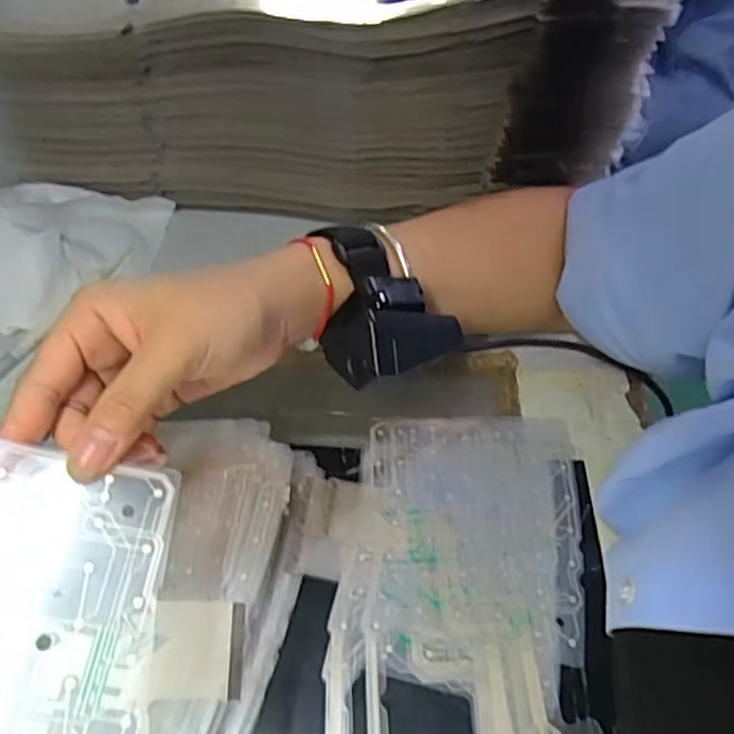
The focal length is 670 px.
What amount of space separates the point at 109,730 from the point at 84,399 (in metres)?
0.12

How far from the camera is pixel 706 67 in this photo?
960 millimetres

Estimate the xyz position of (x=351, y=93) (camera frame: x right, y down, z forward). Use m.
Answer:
(-0.010, -0.174, 0.425)

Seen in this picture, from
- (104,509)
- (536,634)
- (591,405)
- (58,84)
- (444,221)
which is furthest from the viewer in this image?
(58,84)

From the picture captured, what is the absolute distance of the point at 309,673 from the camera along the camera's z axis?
29.6 cm

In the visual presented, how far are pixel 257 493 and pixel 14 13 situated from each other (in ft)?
1.10

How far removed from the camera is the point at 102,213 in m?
0.50

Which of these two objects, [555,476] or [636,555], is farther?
[555,476]

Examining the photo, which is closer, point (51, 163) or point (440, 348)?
point (440, 348)

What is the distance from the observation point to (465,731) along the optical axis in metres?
0.28

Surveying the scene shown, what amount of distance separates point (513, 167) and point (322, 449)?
0.22 meters

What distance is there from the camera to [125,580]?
0.23 m

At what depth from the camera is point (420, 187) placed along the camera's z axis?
0.47m

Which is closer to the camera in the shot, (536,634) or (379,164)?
(536,634)

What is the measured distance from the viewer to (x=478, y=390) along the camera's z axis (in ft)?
1.34

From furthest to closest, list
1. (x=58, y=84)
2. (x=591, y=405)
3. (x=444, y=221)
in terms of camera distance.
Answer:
(x=58, y=84)
(x=591, y=405)
(x=444, y=221)

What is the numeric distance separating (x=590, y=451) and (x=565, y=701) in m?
0.13

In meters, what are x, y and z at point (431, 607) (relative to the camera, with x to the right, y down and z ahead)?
(0.030, 0.113, 0.315)

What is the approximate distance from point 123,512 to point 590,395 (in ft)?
0.90

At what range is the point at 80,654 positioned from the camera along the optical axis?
22.2cm

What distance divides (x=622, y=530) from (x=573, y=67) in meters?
0.27

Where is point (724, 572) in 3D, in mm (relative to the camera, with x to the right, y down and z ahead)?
(118, 67, 221)

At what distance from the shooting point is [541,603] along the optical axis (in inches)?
12.46
